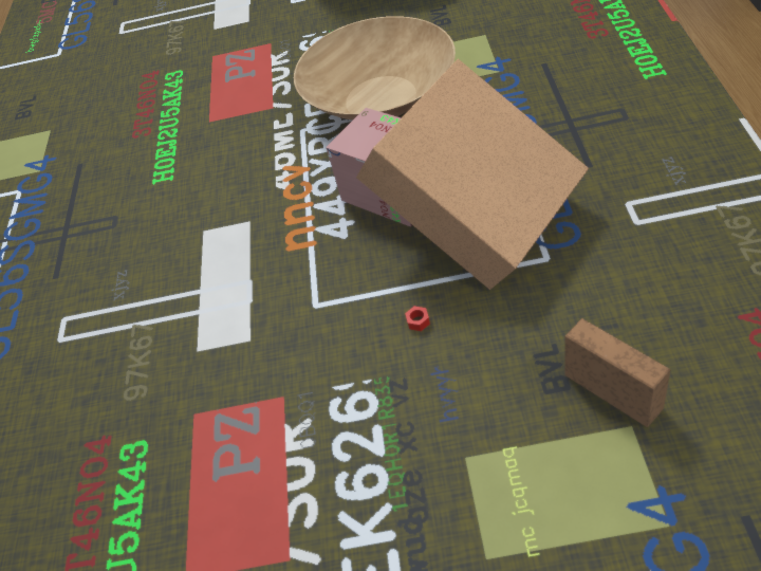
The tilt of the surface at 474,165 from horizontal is 33 deg.
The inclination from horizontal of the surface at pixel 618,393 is 90 deg.
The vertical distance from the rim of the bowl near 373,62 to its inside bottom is 3.3cm.
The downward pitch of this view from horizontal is 48 deg.
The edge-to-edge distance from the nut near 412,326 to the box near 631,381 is 8.6cm.
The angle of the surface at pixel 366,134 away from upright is 90 deg.
